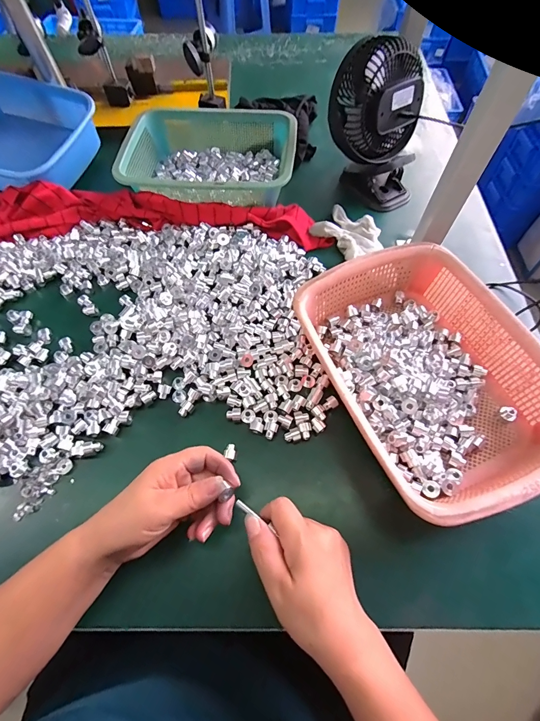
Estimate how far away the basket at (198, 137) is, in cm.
58.1
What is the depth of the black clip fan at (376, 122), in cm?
54.3
